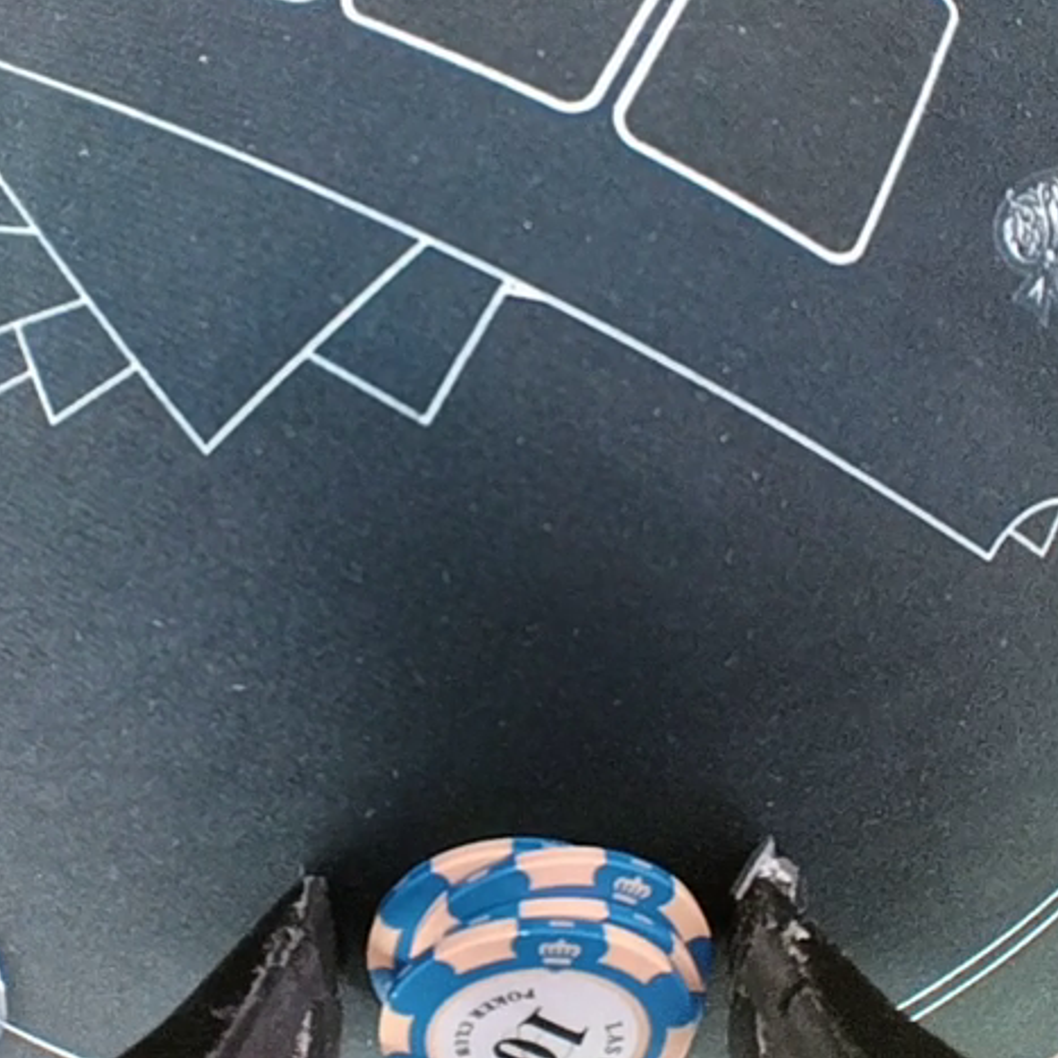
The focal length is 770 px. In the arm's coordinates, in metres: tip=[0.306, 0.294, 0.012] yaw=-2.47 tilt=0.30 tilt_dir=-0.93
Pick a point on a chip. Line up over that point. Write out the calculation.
Chip: pixel (515, 991)
Going straight down, the gripper lands at: (531, 922)
Gap right in the picture ≈ -0.002 m
Gap up in the picture ≈ 0.004 m
Picture right, in the arm's axes = (cos(yaw), sin(yaw)) = (cos(-2.47), sin(-2.47)) = (-0.783, -0.622)
Picture up, in the arm's axes = (-sin(yaw), cos(yaw)) = (0.622, -0.783)
Move = gap right × picture right + gap up × picture up = -0.002 × (-0.783, -0.622) + 0.004 × (0.622, -0.783) = (0.004, -0.002) m
Goal = tip + move = (0.306, 0.294) + (0.004, -0.002) = (0.310, 0.292) m
Length of the move = √(0.004² + (-0.002)²) = 0.004 m
Lined up to begin with (within 0.02 m)? 0.004 < 0.02, so yes
